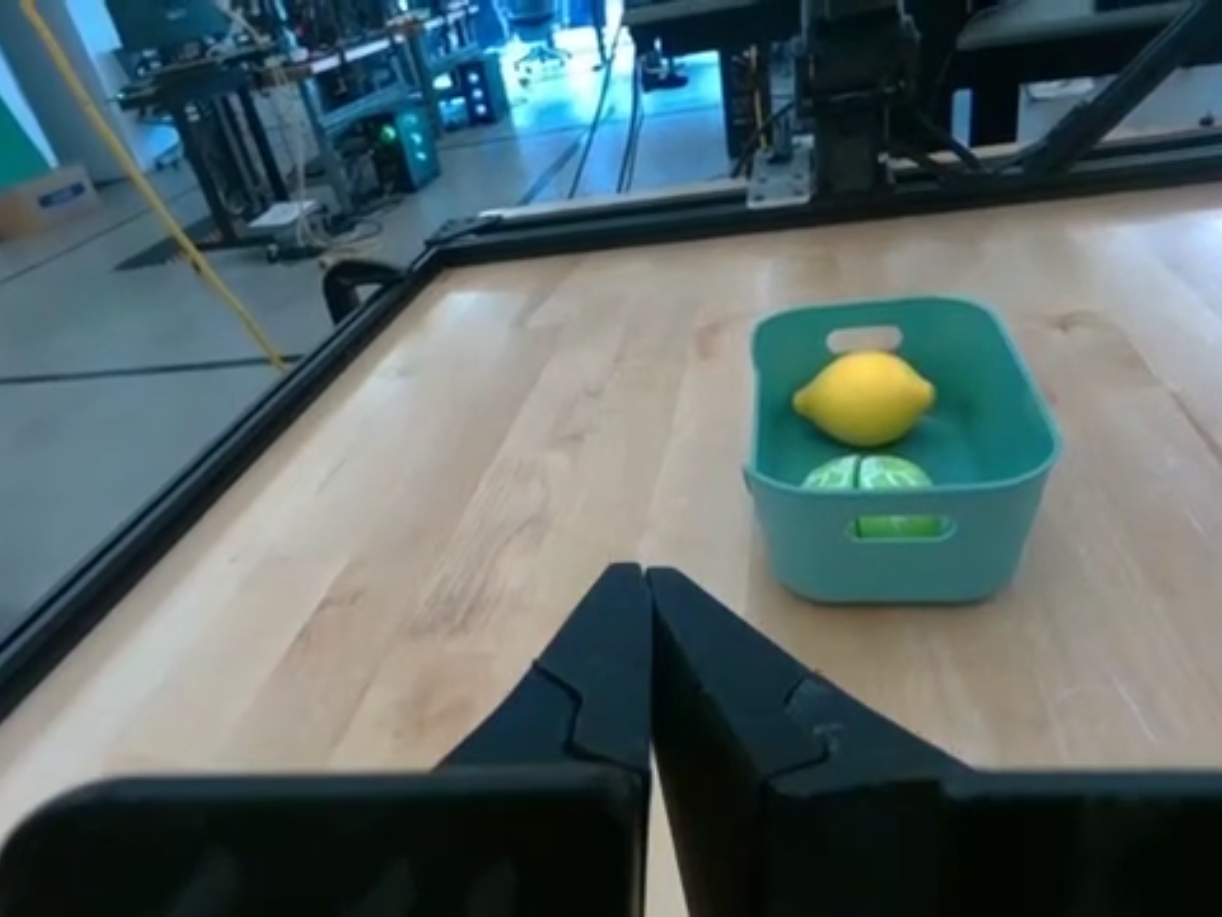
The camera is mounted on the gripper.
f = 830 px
Which half, top or bottom, does the yellow lemon occupy after the frame is given a three-quarter turn clockwise? -> Top
Which side border of the image, left or right, has less space between it and the yellow lemon? -> Right
